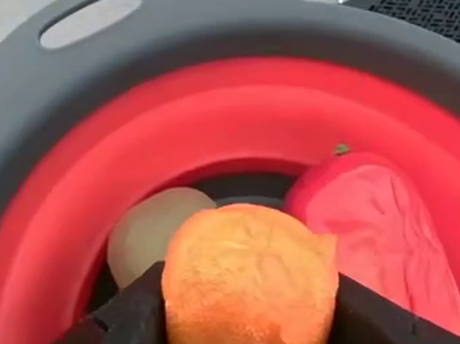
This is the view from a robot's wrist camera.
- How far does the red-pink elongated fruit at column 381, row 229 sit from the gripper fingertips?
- Approximately 51 millimeters.
